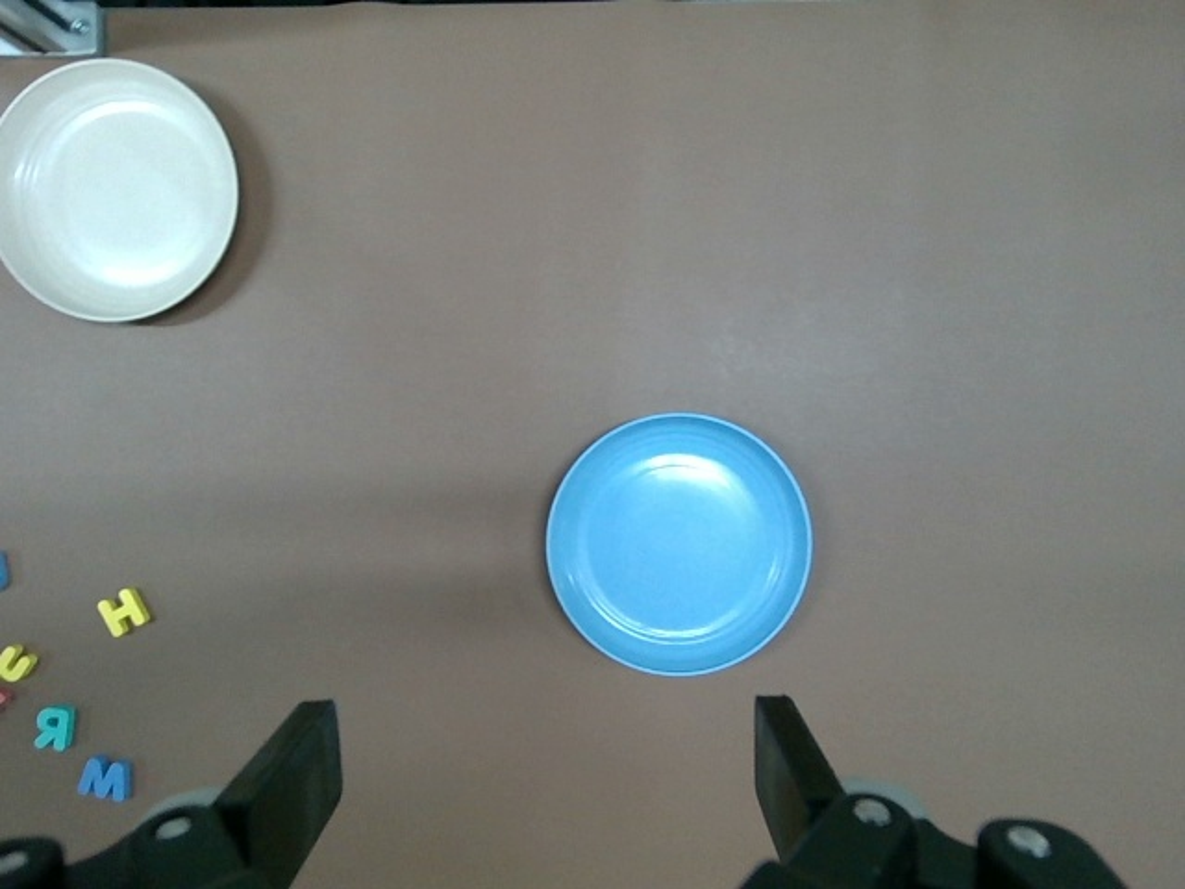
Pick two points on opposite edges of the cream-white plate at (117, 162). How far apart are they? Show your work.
Real size ≈ 19.9 cm
Opposite edges: (119, 60), (119, 321)
Size in pixels = 321 - 60 = 261 px
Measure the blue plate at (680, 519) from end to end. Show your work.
Real size ≈ 19.7 cm
Opposite edges: (547, 545), (811, 545)
Size in pixels = 811 - 547 = 264 px
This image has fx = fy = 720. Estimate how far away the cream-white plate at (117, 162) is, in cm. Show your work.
Depth = focal length × real size / size in pixels = 720 × 19.9 / 261 = 54.9 cm
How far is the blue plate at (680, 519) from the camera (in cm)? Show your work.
Depth = focal length × real size / size in pixels = 720 × 19.7 / 264 = 53.7 cm
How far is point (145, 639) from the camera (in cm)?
57.7
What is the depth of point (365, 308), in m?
0.562
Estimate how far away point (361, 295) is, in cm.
56.2
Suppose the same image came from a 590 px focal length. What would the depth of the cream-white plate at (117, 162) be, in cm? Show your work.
Depth = focal length × real size / size in pixels = 590 × 19.9 / 261 = 45.0 cm
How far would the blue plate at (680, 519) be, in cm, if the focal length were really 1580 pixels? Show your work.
Depth = focal length × real size / size in pixels = 1580 × 19.7 / 264 = 117.9 cm
